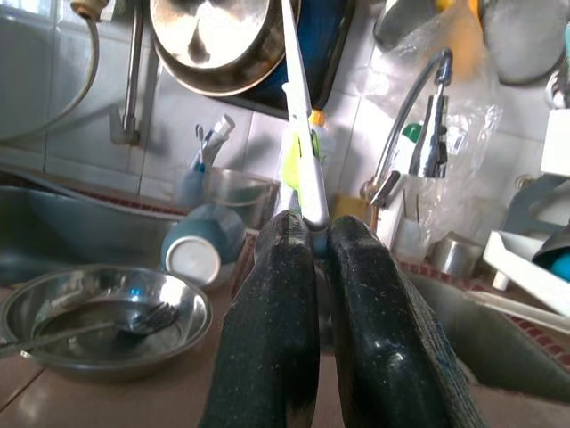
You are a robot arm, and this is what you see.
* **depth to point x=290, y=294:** 2.5 in
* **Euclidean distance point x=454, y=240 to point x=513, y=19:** 15.1 in
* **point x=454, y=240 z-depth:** 25.5 in
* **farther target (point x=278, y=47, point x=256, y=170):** point x=256, y=170
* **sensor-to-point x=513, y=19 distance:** 23.5 in
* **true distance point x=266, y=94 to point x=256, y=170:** 5.7 in
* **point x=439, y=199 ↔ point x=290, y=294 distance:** 22.5 in
